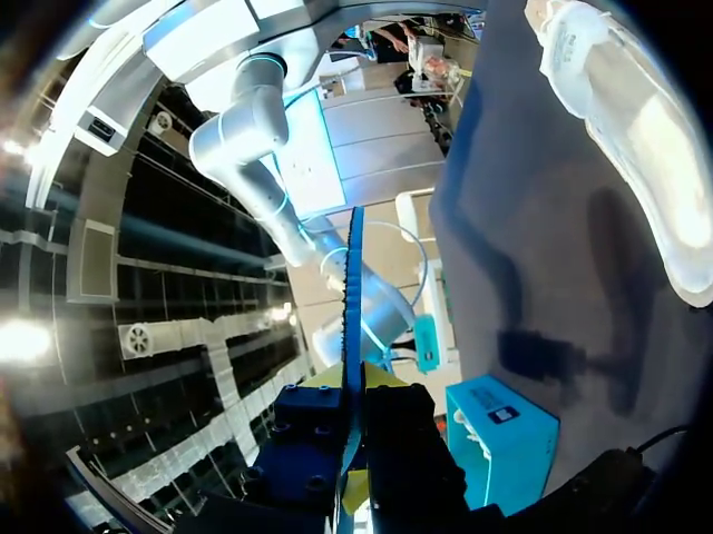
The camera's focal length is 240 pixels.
Which sits further from the lens, the box at x=501, y=428 or the spot at pixel x=235, y=456?
the spot at pixel x=235, y=456
At what distance from the camera does the spot at pixel x=431, y=145 appear?
7 feet
What is the depth value of the spot at pixel x=202, y=355?
12 feet
Is the separation between the spot at pixel x=399, y=270 and the camera under 3 feet? (Y/N)
N
How far into the scene is the spot at pixel x=235, y=267, counting from the camera?
18 feet
closest to cam between the spot at pixel x=172, y=142 and the spot at pixel x=291, y=119?
the spot at pixel x=291, y=119
